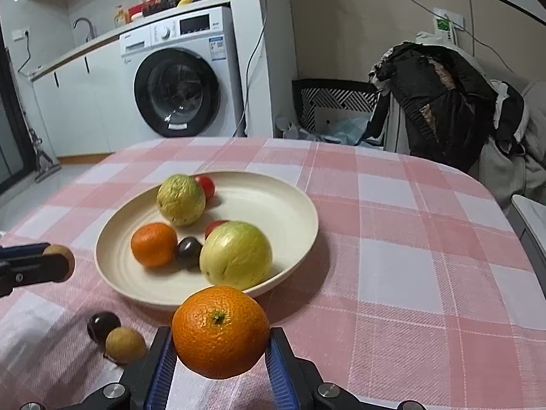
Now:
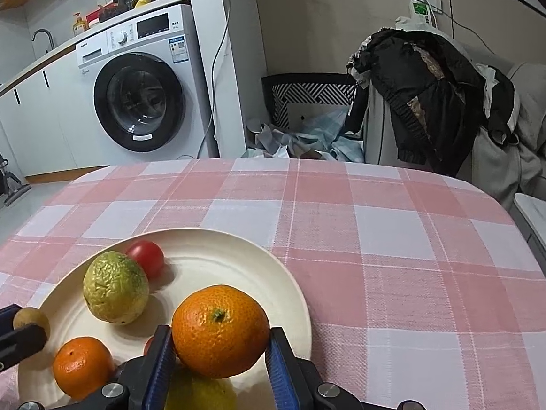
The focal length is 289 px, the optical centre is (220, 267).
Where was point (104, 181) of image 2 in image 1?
[157, 148]
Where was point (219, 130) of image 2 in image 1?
[250, 126]
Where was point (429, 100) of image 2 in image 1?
[440, 108]
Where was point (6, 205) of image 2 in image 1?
[36, 182]
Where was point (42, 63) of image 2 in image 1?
[85, 49]
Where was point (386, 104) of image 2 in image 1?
[401, 109]
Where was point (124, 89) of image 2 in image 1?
[163, 80]
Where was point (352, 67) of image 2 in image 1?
[374, 75]
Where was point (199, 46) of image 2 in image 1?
[236, 47]
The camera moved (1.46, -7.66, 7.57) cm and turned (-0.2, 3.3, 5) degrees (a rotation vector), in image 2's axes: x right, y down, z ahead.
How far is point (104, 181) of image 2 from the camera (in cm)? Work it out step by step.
In image 1: (157, 148)
Lens distortion: too large to triangulate
Depth by eye ≈ 41.9 cm
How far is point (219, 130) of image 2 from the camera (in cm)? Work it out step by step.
In image 1: (250, 126)
Lens distortion: too large to triangulate
Depth by eye ≈ 109.6 cm
